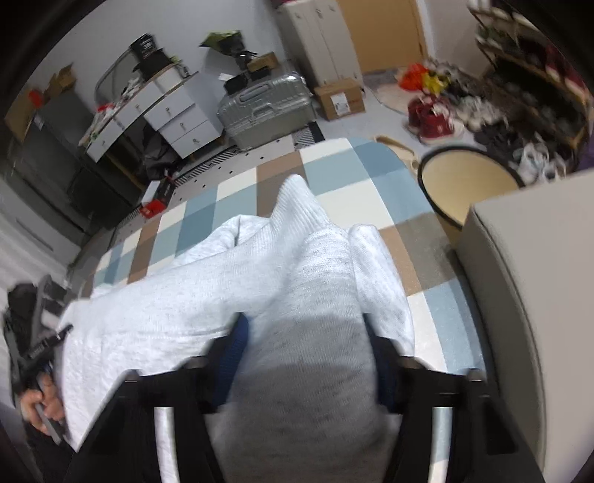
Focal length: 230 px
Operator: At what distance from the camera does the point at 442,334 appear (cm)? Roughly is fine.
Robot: 13 cm.
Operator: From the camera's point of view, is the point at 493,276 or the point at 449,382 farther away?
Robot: The point at 493,276.
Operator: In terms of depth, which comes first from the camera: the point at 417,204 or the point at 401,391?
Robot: The point at 401,391.
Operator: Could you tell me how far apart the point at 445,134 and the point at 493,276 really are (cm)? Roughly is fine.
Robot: 97 cm.
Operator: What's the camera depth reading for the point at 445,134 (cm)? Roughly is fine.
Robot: 75 cm.
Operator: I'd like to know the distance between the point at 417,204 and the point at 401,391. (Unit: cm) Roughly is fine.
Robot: 17 cm.
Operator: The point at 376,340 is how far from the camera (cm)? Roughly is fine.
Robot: 10 cm.
